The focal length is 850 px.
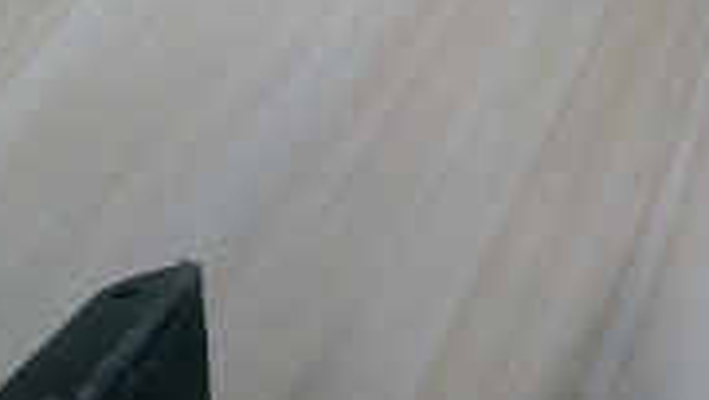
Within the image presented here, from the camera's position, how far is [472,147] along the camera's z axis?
146 mm

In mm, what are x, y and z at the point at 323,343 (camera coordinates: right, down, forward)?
(-5, 22, 129)

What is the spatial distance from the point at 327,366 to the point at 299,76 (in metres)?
0.052

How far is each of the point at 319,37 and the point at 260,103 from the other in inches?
0.68

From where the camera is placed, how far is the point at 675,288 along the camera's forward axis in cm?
13.6

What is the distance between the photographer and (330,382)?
0.127 metres

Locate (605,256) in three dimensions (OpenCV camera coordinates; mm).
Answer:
(42, 9, 138)

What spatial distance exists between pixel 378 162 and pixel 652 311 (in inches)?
2.03

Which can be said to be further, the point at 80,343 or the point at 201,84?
the point at 201,84

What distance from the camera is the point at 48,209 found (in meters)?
0.137

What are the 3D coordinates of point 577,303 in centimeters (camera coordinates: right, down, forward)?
(3.6, 1.7, 13.4)

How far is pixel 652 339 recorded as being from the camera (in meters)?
0.132

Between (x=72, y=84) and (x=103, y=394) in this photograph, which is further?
(x=72, y=84)

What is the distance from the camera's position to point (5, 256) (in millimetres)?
134

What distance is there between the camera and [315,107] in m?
0.148

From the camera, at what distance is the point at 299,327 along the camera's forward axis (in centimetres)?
13.0

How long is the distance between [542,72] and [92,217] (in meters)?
0.081

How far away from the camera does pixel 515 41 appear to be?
156 mm

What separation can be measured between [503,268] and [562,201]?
16 mm

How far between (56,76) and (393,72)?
0.056m

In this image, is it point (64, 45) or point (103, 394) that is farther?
point (64, 45)
